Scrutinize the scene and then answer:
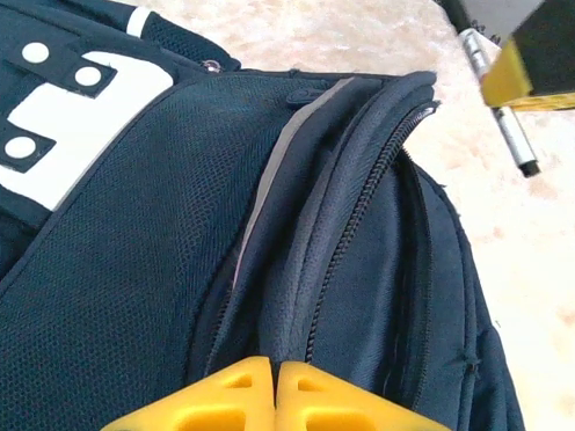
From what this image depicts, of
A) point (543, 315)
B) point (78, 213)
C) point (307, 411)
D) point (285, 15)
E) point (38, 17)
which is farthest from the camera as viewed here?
point (285, 15)

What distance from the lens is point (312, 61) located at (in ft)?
1.49

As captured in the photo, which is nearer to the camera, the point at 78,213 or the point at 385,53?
the point at 78,213

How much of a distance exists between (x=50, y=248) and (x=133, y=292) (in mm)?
47

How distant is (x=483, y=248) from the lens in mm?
373

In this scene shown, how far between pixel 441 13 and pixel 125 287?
21.12 inches

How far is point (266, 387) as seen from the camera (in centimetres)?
7.8

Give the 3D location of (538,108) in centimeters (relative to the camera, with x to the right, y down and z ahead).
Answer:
(14.3, -6.1, 26.3)

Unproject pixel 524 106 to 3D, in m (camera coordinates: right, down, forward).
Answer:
(0.134, -0.062, 0.261)

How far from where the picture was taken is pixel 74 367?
15.5 centimetres

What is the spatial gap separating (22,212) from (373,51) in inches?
15.28

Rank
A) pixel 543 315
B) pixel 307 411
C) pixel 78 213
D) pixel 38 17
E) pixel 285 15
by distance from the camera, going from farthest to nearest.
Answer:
pixel 285 15
pixel 543 315
pixel 38 17
pixel 78 213
pixel 307 411

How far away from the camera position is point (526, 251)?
382mm

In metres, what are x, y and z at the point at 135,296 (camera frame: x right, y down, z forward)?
(-0.058, 0.030, 0.170)

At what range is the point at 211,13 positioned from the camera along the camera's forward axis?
1.508ft

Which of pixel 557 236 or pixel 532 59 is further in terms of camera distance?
pixel 557 236

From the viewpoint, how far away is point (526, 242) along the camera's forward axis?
15.27 inches

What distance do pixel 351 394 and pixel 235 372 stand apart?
0.02 m

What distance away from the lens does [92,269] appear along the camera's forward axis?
18.0cm

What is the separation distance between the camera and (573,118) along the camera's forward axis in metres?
0.50

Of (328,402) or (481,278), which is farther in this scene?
(481,278)

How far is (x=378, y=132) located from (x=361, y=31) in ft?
1.35
